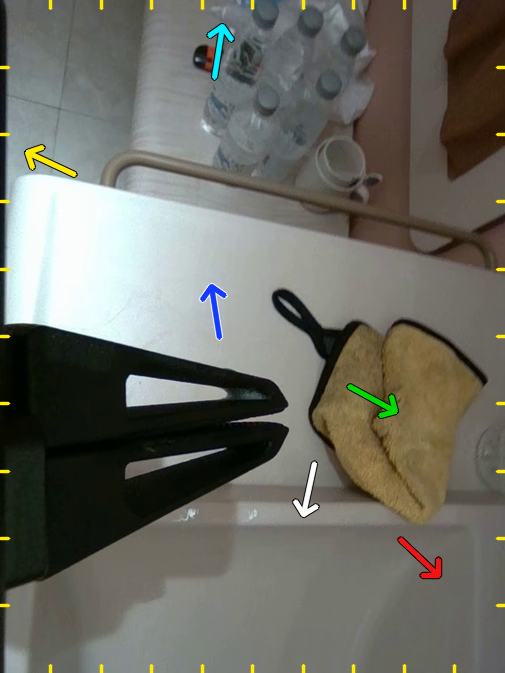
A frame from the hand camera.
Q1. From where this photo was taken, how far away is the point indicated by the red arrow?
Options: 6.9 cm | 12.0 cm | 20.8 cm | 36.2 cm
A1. 36.2 cm

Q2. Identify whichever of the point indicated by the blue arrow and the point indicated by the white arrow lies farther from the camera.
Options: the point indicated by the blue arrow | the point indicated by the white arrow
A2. the point indicated by the blue arrow

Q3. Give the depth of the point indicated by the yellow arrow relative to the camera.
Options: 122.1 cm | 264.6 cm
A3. 122.1 cm

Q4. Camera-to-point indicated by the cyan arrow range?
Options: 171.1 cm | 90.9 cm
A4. 90.9 cm

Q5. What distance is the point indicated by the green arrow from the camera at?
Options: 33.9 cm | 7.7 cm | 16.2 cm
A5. 33.9 cm

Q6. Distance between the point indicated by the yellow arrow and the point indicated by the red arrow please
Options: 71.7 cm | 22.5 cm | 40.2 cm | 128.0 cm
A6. 128.0 cm

